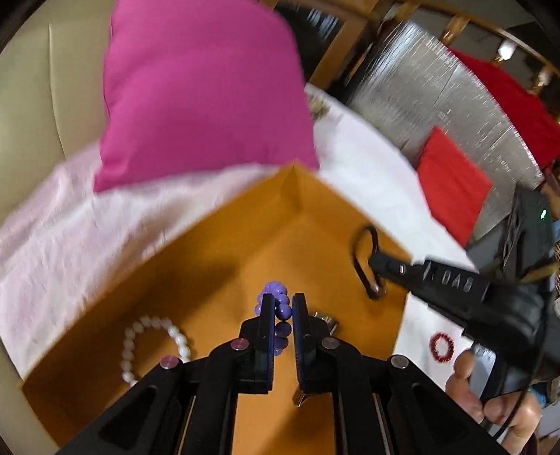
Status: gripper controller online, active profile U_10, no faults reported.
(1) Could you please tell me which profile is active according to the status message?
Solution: Profile U_10
(2) closer to camera: the spot at (x=378, y=79) or the spot at (x=286, y=196)?
Solution: the spot at (x=286, y=196)
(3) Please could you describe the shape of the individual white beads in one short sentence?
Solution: The white beads look small and round.
(4) Work out whether the red cushion @ (x=454, y=181) or the magenta pillow @ (x=199, y=85) is the more distant one.
Solution: the red cushion
(5) The spot at (x=119, y=231) is how far from the camera, in cm? A rough figure will do. Spell it out.
Solution: nineteen centimetres
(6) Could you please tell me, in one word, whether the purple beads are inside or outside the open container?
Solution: Inside
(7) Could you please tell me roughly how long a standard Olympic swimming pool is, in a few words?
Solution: About 50 metres
(8) Compare the depth of the orange box @ (x=214, y=254) and the spot at (x=295, y=163). Which is farther?
Solution: the spot at (x=295, y=163)
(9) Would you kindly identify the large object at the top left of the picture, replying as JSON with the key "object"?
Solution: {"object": "pillow"}
